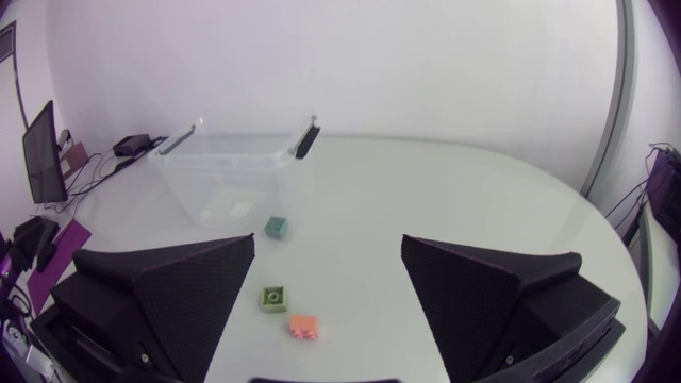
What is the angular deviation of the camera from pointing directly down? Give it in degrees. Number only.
52
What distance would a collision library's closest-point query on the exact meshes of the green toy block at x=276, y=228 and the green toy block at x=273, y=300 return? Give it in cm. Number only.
11
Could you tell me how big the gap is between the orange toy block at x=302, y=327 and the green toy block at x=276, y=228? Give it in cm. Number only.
16
